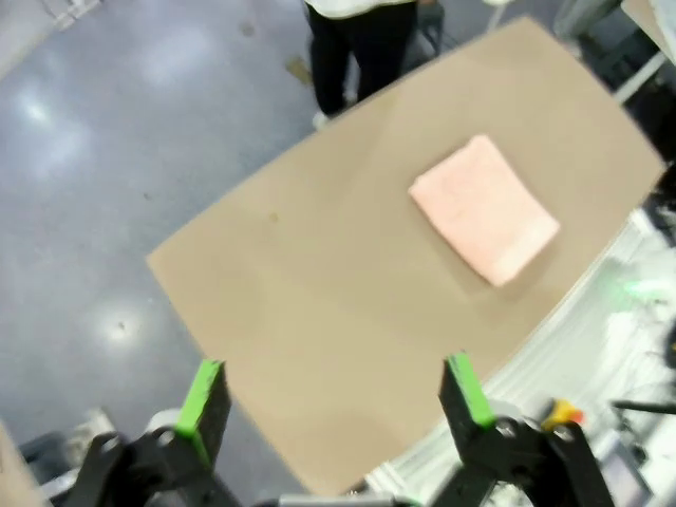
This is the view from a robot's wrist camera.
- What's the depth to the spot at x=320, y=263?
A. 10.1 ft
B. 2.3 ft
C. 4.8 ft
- B
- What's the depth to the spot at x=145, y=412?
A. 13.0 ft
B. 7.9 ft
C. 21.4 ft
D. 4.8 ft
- D
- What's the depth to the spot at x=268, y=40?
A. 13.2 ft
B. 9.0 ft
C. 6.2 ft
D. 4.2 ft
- C
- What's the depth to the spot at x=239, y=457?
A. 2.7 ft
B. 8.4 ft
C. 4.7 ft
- C
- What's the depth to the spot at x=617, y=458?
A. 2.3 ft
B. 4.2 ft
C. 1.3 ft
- A
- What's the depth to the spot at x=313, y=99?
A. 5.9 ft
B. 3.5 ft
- A
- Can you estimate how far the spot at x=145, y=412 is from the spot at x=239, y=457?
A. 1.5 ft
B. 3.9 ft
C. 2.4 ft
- A
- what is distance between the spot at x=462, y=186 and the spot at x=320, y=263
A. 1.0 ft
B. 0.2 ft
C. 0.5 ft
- A
